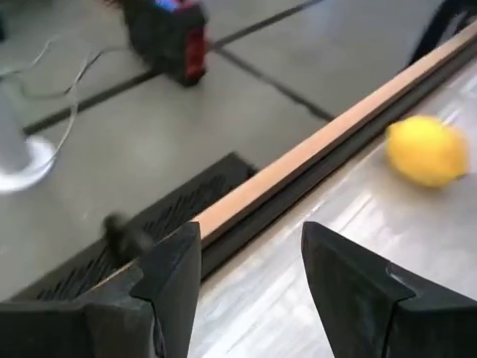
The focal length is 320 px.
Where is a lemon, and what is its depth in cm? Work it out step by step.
Pixel: (427, 147)
Edges: (427, 116), (427, 186)
Size in the image = 186 - 116 = 70 px
True size: about 6.1 cm
Depth = focal length * true size / size in the image = 320 * 6.1 / 70 = 27.9 cm
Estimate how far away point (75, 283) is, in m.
0.490
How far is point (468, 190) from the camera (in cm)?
29.0
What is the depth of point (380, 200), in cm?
27.8
